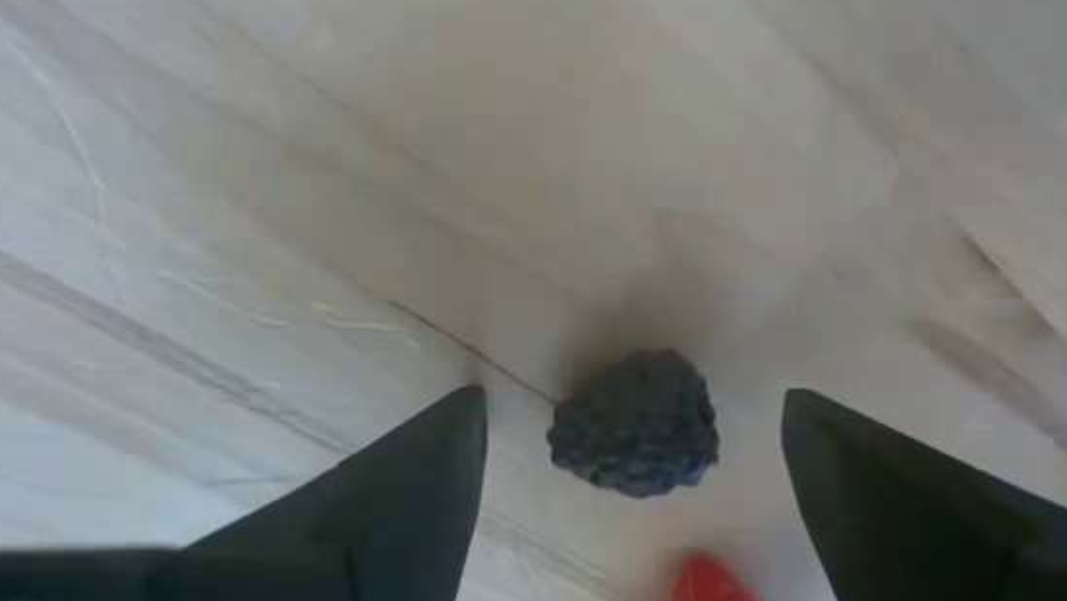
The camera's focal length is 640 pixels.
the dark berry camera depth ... 10.0 cm
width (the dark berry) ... 2.8 cm
